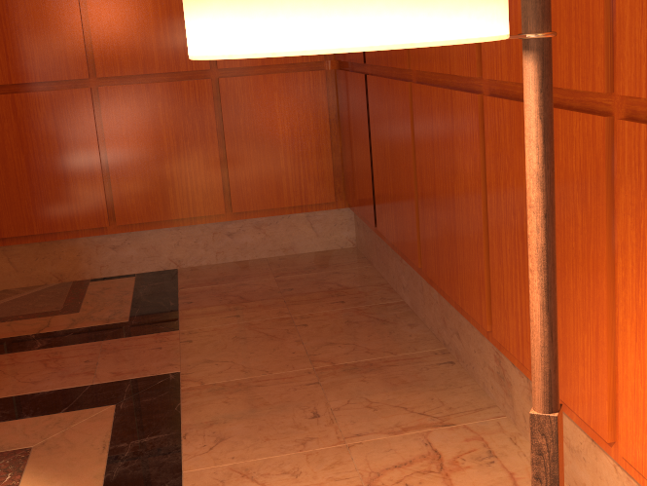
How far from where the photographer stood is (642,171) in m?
1.65

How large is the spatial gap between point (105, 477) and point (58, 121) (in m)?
2.51

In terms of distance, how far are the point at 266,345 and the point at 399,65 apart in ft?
4.17

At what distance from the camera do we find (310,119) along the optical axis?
15.9ft

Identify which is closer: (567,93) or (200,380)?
(567,93)

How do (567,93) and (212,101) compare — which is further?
(212,101)

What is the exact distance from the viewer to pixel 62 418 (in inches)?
122

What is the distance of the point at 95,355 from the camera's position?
3694 millimetres

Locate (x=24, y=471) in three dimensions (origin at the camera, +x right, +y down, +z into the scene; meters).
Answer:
(-0.91, 0.70, 2.74)

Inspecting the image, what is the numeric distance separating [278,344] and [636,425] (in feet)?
6.58

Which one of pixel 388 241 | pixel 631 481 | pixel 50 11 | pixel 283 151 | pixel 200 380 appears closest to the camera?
pixel 631 481

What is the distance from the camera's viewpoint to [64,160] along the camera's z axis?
4.68 meters

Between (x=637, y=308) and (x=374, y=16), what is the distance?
1277 millimetres

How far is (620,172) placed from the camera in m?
1.74

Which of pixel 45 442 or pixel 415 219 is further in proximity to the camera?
pixel 415 219

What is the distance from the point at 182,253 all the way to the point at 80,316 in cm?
85

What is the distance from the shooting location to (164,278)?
4.78 meters

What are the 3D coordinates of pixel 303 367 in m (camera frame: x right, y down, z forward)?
(-0.08, 0.48, 3.35)

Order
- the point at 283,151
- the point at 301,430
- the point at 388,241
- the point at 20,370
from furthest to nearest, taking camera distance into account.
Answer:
the point at 283,151 → the point at 388,241 → the point at 20,370 → the point at 301,430

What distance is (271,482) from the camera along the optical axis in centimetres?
252

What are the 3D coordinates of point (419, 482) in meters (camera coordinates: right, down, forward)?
(0.27, 0.68, 2.44)

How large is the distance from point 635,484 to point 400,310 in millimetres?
2006

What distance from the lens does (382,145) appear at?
388cm
